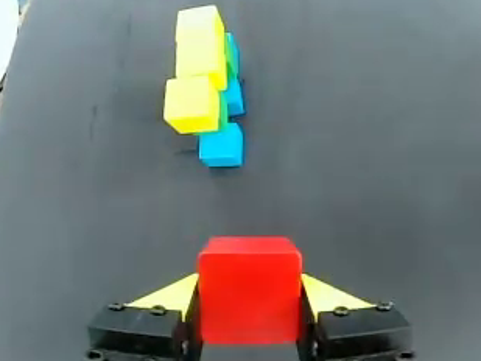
A robot ignoring depth compares the image sizes of the red cube at [249, 273] and the bright blue cube at [221, 148]. Would it overestimate or underestimate the true size of the bright blue cube at [221, 148] relative to the red cube at [249, 273]?
Underestimate
Does the yellow cube at [190, 97] fail to be farther from the camera than the red cube at [249, 273]?
No
